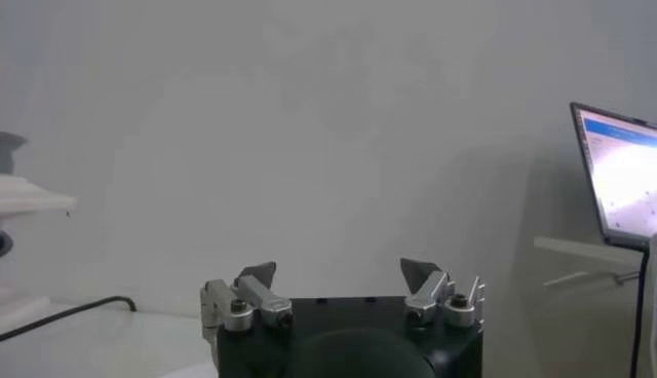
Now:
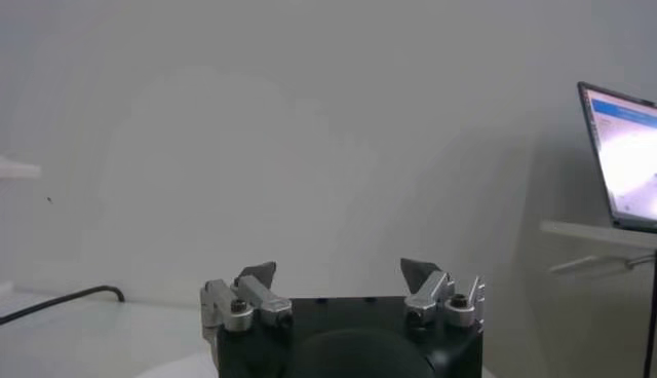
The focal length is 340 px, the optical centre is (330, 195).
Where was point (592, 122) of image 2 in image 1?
[585, 141]
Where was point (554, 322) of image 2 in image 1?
[551, 334]
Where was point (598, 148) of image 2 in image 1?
[590, 166]
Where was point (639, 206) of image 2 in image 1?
[629, 224]
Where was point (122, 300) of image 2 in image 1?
[134, 310]
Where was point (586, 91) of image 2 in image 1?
[579, 111]
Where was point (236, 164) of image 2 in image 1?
[243, 181]
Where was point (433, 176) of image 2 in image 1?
[431, 192]
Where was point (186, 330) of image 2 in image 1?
[194, 339]
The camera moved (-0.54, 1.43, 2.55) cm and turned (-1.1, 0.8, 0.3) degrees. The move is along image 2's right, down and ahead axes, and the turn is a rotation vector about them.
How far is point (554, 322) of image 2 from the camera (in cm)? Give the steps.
Same point in image 1: (551, 334)
Lens distortion: small
With the camera's turn undone = (551, 334) rotated by (1.1, -0.8, -0.3) degrees = (543, 324)
Disparity in x = 543 - 554 = -11 px
Pixels from centre = 543 - 330 = 213 px
Depth = (focal length * move right - pixels from centre * move ahead) / disparity = (340 * (-0.54) - 213 * 2.55) / (-11) = (-183.6 - 543.15) / (-11) = -726.75 / (-11) = 66.1 cm
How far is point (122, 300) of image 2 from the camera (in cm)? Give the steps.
Same point in image 1: (134, 310)
Lens distortion: small
With the camera's turn undone = (134, 310) rotated by (1.1, -0.8, -0.3) degrees = (129, 305)
Disparity in x = 129 - 122 = 7 px, too small to triangulate
Estimated depth: about 48.4 cm
